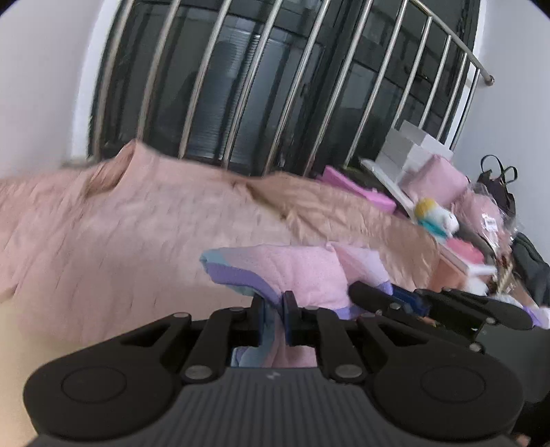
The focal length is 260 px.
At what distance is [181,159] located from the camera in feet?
2.253

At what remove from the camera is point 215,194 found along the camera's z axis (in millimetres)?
647

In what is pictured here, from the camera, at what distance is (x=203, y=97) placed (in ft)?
2.113

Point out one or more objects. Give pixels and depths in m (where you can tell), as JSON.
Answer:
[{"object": "beige tabletop", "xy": [21, 344]}, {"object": "large quilted salmon-pink jacket", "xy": [138, 234], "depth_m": 0.412}]

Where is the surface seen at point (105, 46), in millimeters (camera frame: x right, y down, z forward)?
(-503, -558, 484)

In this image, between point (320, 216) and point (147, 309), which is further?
point (320, 216)

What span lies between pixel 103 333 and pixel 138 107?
63.6 cm

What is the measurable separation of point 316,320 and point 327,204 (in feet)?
1.854

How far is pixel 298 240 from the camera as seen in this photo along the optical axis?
0.566 metres

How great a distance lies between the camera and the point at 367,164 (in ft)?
2.565

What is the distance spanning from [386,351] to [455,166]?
122.6 cm

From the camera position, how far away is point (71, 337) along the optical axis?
0.683 feet

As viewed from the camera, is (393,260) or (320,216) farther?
(320,216)

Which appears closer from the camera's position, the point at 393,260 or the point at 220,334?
the point at 220,334

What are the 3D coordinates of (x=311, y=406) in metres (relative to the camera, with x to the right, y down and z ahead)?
(0.008, 0.038, 0.047)

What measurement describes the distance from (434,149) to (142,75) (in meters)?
0.901

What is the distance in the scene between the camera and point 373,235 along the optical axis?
0.581 m

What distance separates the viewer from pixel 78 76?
0.495 metres
